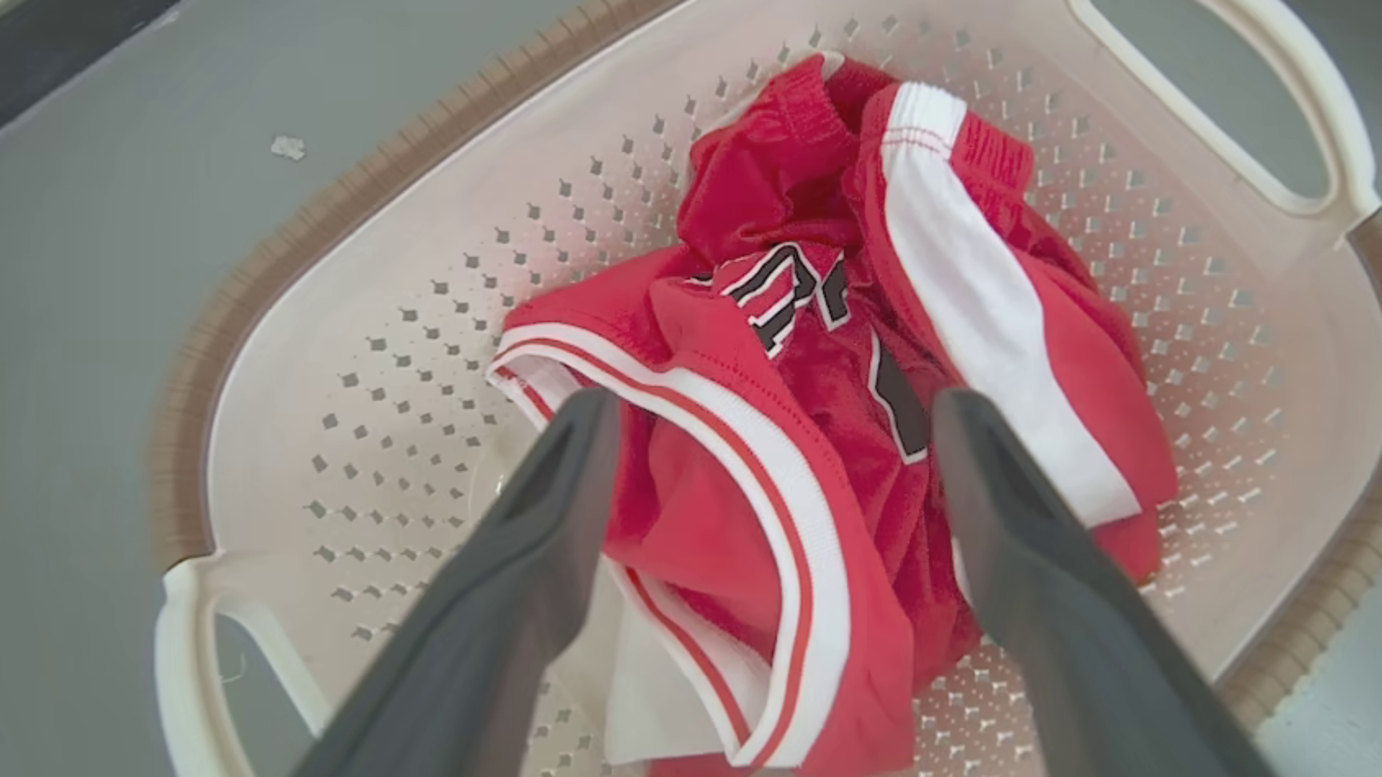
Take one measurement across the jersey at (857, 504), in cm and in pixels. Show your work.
True size ≈ 17.5 cm
Opposite edges: (661, 249), (969, 649)
Apparent size = √((969 − 661)² + (649 − 249)²) = 505 px
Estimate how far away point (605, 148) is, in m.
0.256
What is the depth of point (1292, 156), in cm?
38.7
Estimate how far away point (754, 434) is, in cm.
19.9
